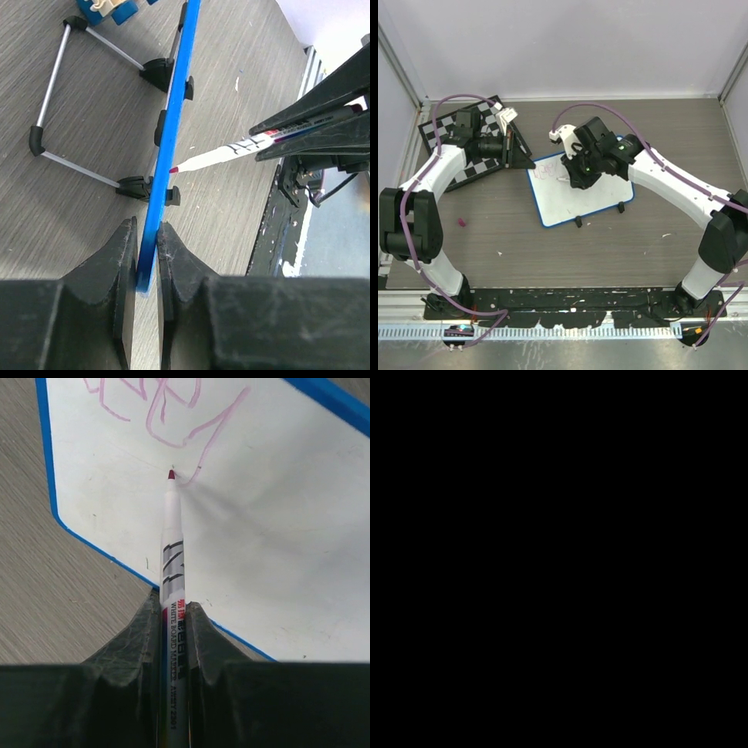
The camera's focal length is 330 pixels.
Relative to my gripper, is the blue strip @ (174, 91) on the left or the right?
Right, judging by the image.
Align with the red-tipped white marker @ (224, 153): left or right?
I'm going with right.
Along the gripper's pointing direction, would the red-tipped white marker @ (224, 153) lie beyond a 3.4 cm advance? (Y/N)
Y
